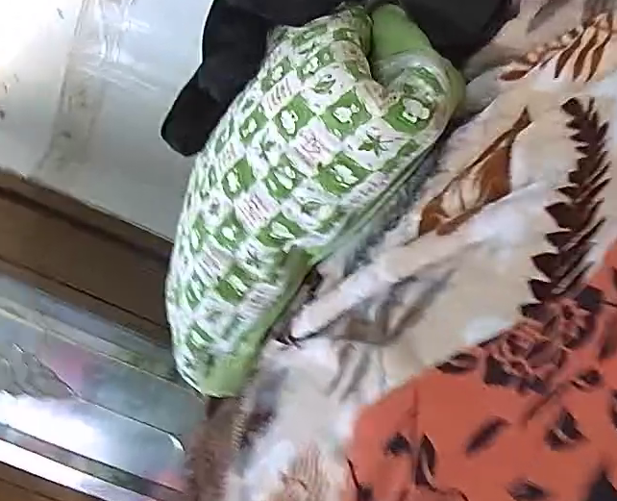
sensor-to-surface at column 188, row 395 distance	121.0 cm.
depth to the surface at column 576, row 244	32.4 cm.
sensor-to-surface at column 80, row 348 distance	116.1 cm.
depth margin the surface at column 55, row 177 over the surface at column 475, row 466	106.6 cm.
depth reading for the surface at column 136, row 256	130.4 cm.
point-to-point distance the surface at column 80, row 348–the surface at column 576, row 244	106.4 cm.
